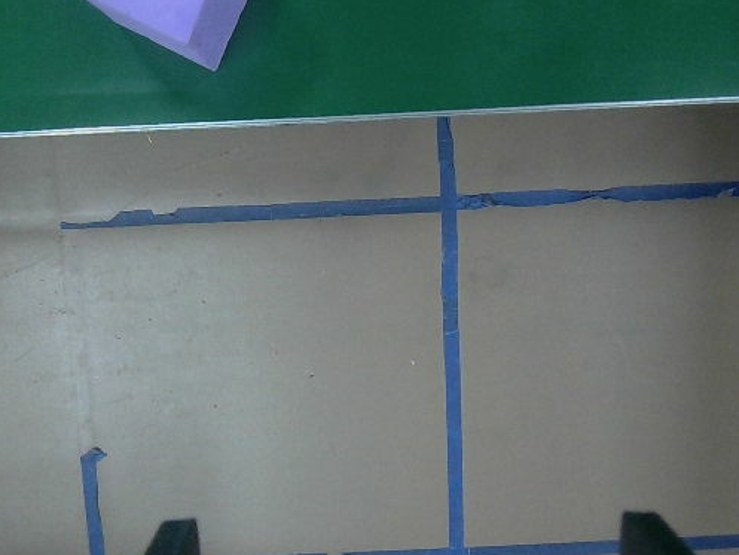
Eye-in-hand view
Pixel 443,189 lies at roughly 0.445 m from the camera.
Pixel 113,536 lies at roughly 0.468 m from the camera.
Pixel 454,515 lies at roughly 0.471 m from the camera.
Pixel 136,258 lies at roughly 0.446 m from the camera.
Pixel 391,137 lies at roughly 0.440 m from the camera.
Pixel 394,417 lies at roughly 0.462 m from the camera.
